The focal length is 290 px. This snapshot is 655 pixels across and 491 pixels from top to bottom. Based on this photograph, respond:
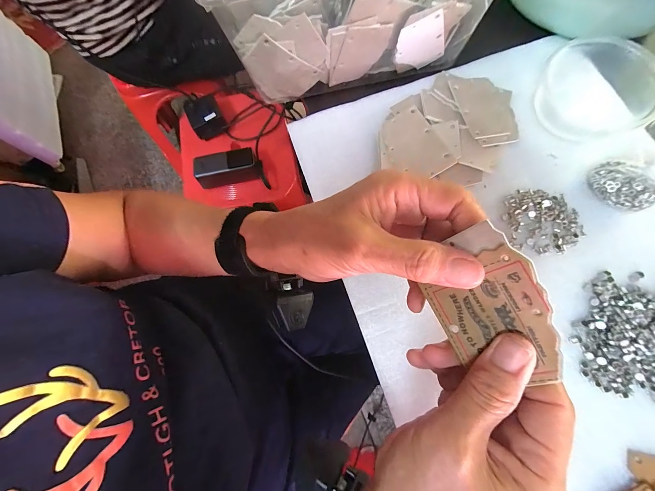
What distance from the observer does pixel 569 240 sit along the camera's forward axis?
299 mm

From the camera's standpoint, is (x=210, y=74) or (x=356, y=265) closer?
(x=356, y=265)

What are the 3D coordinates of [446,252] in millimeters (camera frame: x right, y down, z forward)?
(61, 4, 152)

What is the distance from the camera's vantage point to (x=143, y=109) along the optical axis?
3.058 ft

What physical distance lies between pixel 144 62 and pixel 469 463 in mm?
977

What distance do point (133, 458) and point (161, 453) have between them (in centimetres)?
1.9

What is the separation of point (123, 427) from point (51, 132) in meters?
1.99

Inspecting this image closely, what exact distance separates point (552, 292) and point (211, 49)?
92.5 cm

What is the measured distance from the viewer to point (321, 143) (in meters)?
0.35

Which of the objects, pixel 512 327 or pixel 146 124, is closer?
pixel 512 327

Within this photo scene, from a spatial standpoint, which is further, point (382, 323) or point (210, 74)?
point (210, 74)

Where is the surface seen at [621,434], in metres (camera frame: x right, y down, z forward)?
(0.253, 0.163, 0.254)

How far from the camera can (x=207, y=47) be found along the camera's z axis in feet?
2.56

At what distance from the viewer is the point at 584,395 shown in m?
0.26

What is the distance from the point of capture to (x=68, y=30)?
641 millimetres

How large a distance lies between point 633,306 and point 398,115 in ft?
0.96

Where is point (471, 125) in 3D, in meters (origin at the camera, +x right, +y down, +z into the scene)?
(0.158, -0.132, 0.323)

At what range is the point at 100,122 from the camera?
1.47 meters

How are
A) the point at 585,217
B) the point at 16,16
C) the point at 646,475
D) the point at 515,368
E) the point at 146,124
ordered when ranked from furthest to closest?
1. the point at 16,16
2. the point at 146,124
3. the point at 585,217
4. the point at 646,475
5. the point at 515,368

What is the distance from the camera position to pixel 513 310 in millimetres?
149

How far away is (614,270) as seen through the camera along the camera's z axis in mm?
291

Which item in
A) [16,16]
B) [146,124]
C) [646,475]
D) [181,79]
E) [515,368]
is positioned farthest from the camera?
[16,16]

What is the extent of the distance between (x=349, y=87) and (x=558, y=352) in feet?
1.18
